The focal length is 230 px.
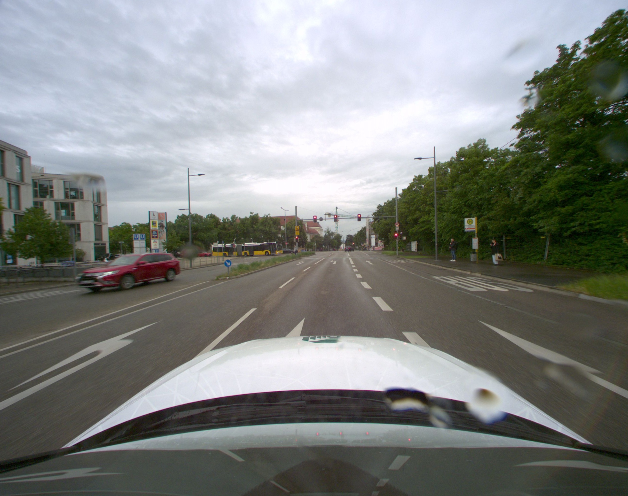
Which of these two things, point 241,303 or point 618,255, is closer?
point 241,303

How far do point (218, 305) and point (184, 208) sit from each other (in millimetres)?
21735

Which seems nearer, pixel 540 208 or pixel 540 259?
pixel 540 208

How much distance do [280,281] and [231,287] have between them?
6.86 ft

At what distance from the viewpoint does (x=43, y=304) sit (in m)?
8.27

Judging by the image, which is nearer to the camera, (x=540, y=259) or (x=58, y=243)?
(x=540, y=259)

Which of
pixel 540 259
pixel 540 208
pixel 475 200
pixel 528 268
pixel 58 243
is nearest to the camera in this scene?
pixel 528 268

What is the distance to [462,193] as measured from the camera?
22.6 meters

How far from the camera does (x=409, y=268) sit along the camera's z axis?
15808 mm

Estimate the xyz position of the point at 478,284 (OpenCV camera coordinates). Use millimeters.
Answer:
(6430, 1487, 9425)

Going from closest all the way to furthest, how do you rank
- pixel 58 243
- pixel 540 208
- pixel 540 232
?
pixel 540 208 < pixel 540 232 < pixel 58 243

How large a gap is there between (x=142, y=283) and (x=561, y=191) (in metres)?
21.3

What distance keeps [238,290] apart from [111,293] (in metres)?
5.99

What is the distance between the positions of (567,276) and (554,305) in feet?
17.4

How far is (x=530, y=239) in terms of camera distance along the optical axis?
1565cm

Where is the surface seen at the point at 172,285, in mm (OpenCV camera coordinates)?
(-7156, 1869, 11547)

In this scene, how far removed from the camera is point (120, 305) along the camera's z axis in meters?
7.29

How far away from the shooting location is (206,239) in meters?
74.0

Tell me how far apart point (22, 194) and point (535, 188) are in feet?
188

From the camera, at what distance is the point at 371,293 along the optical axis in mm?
7443

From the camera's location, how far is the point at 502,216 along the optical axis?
1856cm

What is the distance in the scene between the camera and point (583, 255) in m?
12.2

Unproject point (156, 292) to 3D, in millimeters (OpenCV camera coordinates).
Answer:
(-6448, 1814, 9369)
